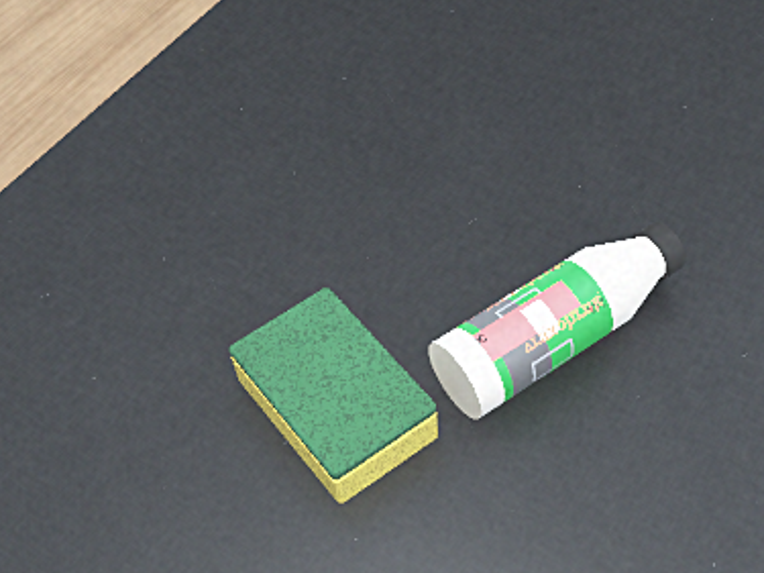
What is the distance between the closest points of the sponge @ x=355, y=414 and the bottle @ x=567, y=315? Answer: 2 cm
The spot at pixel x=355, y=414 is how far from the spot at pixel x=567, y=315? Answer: 12 cm
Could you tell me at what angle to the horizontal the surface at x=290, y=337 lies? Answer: 0 deg
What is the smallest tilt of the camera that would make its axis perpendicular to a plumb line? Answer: 53 deg
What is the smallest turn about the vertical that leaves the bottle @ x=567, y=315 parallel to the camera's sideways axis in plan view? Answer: 34 deg
